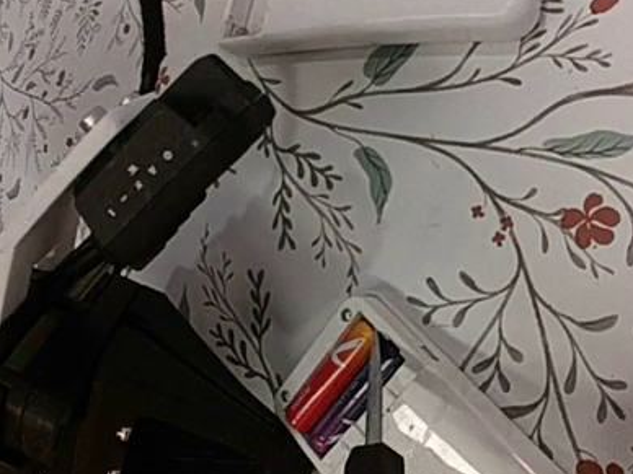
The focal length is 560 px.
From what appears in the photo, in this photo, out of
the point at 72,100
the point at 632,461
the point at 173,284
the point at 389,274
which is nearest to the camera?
the point at 632,461

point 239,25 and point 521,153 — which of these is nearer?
point 521,153

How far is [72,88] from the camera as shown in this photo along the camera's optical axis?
33.0cm

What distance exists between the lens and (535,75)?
15.1 centimetres

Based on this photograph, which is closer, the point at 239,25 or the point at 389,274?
the point at 389,274

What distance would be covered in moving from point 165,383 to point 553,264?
11.3 cm

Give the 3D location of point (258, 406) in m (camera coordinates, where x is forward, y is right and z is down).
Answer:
(0.170, -0.019, 0.053)

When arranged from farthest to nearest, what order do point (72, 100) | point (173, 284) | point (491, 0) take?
point (72, 100), point (173, 284), point (491, 0)

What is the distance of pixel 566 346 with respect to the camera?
0.449 ft

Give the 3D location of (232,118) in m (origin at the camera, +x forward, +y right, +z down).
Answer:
(0.122, -0.019, -0.026)

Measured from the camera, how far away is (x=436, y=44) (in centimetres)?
17.3

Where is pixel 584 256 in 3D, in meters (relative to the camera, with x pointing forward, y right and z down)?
(0.137, 0.072, 0.006)

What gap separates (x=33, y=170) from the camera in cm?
35.0

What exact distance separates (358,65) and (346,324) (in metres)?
0.09

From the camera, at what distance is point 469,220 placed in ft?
0.52

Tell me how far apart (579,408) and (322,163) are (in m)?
0.12

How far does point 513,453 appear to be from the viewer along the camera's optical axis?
13.4cm

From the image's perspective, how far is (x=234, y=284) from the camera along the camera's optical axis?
215mm

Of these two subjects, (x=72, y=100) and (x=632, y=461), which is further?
(x=72, y=100)

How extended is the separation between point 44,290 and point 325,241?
9.3cm

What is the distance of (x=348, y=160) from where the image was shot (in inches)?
7.42

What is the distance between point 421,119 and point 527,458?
10.7 cm

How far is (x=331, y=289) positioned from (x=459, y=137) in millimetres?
65
